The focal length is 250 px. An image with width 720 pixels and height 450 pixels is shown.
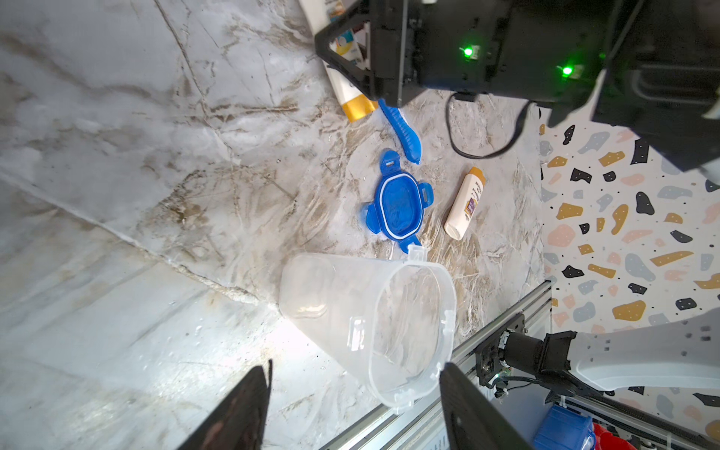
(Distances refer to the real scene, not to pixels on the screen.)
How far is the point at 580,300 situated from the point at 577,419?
11.06 inches

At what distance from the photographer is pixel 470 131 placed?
0.440m

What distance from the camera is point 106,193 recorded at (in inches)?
6.58

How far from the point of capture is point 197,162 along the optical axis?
198mm

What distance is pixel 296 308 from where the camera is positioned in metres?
0.225

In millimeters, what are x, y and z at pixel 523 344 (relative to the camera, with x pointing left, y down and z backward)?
(-312, 191, -468)

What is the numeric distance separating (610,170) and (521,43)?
2.138ft

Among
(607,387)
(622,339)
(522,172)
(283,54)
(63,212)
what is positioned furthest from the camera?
(522,172)

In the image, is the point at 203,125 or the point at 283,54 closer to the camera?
the point at 203,125

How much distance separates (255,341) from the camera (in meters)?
0.226

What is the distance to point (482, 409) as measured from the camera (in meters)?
0.069

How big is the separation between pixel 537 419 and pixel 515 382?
0.222 m

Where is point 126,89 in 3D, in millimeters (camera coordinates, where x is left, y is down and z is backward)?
(156, -93, -172)

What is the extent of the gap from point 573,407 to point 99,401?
939 mm

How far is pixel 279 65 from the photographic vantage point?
9.29 inches

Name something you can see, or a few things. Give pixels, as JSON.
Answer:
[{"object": "tub", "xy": [366, 323]}]

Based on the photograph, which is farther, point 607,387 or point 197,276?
point 607,387

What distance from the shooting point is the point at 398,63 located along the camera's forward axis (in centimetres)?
17.3
